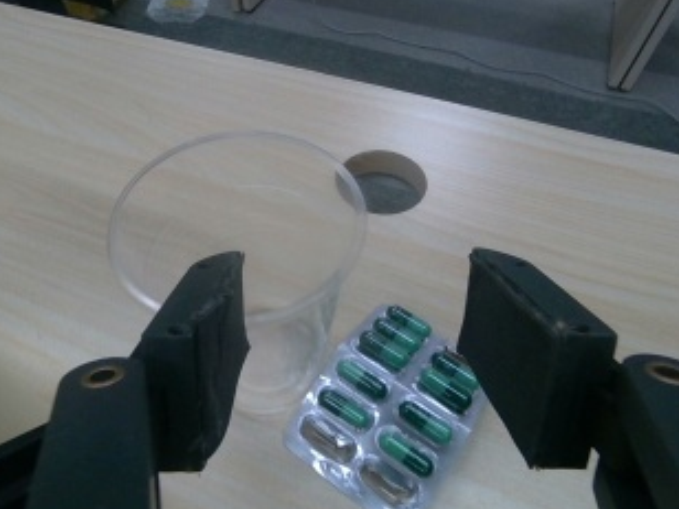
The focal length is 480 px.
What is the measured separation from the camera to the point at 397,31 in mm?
1535

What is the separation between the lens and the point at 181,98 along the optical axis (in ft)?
1.018

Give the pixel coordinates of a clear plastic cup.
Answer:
(254,212)

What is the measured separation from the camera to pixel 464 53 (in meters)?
1.480

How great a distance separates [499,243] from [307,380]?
0.121 meters

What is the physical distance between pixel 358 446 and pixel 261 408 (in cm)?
4.2

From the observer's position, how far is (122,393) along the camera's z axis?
2.34 inches

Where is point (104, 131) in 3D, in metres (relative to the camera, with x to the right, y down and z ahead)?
(-0.146, -0.077, 0.289)

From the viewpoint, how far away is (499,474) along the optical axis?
0.606ft

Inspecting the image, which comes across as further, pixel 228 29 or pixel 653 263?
pixel 228 29

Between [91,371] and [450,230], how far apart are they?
0.696 feet

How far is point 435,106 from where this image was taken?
1.024 feet

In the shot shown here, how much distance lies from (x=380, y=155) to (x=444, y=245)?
0.241 ft

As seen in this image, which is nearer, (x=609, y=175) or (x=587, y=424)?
(x=587, y=424)

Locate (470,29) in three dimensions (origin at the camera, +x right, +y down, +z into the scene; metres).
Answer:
(0.420, -0.724, 1.557)

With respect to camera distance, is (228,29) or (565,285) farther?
(228,29)

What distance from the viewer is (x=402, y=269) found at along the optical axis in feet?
0.778

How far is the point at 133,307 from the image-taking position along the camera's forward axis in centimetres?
21.9
